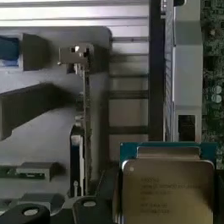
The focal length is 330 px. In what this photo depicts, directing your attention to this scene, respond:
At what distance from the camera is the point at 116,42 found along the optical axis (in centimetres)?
35.6

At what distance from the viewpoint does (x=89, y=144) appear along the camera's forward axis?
0.304m

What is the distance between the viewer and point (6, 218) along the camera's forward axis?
9.8 cm

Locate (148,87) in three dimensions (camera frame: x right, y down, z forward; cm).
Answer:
(4.0, -2.7, 35.8)

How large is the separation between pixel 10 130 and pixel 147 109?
0.524 feet

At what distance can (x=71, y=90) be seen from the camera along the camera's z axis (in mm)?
361

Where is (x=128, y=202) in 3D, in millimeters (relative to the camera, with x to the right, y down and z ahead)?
(7, 37, 141)

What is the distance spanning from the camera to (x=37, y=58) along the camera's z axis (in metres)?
0.353

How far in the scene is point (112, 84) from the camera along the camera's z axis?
0.363 meters

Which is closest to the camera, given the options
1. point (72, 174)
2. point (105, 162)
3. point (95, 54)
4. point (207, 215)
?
point (207, 215)

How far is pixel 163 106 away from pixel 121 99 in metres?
0.049

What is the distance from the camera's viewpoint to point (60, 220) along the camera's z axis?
105 millimetres

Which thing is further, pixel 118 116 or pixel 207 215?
pixel 118 116

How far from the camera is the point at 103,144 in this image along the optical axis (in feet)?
1.212

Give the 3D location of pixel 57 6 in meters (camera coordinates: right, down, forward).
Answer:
(-0.059, -0.114, 0.357)

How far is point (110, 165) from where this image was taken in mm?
373

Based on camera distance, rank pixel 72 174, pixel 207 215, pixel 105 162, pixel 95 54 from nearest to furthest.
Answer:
pixel 207 215, pixel 72 174, pixel 95 54, pixel 105 162

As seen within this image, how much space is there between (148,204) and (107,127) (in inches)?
9.10

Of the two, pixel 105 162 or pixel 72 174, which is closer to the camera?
pixel 72 174

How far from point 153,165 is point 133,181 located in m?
0.010

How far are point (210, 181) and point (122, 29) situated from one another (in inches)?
9.78

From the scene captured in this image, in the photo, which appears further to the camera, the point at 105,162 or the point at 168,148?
the point at 105,162
